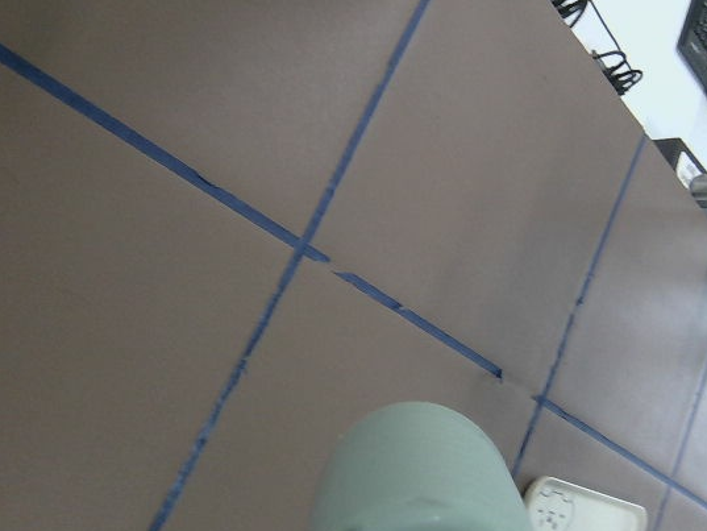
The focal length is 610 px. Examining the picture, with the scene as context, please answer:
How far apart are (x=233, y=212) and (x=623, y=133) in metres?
0.572

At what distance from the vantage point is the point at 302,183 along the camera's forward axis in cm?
52.4

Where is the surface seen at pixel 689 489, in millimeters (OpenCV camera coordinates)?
(565, 377, 1006)

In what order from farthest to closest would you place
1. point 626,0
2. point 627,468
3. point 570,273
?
point 626,0 → point 627,468 → point 570,273

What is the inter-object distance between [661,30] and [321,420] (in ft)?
2.979

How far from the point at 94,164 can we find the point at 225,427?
0.225 m

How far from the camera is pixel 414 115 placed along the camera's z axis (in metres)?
0.592

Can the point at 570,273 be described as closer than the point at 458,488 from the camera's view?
No

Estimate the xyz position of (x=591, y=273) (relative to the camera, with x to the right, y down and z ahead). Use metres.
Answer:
(0.311, 0.010, 0.787)

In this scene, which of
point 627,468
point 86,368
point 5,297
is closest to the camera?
point 5,297

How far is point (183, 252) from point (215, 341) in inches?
2.96

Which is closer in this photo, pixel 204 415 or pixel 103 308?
pixel 103 308

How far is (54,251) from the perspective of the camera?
1.368 ft

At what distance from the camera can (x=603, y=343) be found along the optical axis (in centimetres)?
81.3

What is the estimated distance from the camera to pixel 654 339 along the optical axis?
897 mm

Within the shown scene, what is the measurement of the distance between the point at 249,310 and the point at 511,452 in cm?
38.9

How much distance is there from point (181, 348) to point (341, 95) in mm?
255

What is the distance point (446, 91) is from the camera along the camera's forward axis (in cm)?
61.5

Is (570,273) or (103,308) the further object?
(570,273)

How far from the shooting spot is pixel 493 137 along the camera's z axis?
658 millimetres

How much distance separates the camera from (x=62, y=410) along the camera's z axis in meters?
0.426

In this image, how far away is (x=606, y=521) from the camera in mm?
847

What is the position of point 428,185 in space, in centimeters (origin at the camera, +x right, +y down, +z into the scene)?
(7.5, -8.0, 60.9)
